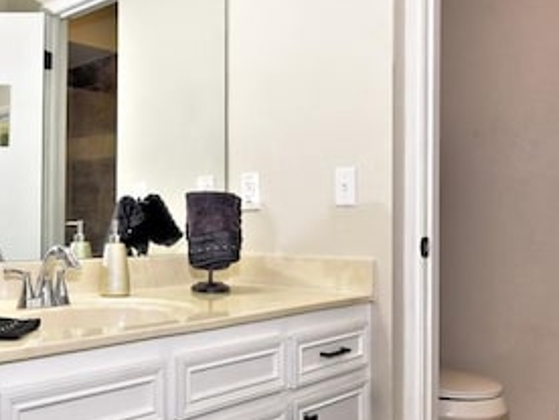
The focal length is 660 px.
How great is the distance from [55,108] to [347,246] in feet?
3.30

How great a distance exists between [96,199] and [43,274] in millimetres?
447

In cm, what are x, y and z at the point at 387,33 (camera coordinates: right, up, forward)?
(30, 52, 201)

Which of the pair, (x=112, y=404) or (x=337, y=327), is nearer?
(x=112, y=404)

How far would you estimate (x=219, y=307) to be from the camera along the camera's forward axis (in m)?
1.66

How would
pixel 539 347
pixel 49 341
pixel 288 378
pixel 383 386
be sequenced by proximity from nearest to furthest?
pixel 49 341, pixel 288 378, pixel 383 386, pixel 539 347

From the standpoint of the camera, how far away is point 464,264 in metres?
2.99

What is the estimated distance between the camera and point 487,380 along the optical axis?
254 centimetres

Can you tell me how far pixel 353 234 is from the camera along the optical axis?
6.83 ft

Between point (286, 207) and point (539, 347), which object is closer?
point (286, 207)

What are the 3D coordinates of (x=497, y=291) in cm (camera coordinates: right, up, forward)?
(86, -33, 291)

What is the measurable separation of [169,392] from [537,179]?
1.98 meters

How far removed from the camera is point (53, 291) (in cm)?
169

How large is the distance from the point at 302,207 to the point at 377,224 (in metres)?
0.27

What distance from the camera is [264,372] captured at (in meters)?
1.61

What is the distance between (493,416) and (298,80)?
1.32 meters

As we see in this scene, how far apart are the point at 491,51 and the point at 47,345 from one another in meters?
2.40

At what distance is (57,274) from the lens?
170 centimetres

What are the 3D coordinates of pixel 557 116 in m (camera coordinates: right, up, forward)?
(1.04, 0.36, 2.78)

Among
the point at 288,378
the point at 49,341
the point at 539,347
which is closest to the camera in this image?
the point at 49,341

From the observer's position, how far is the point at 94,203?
2075 millimetres

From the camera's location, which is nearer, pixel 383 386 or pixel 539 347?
pixel 383 386

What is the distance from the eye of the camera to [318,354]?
1.80m
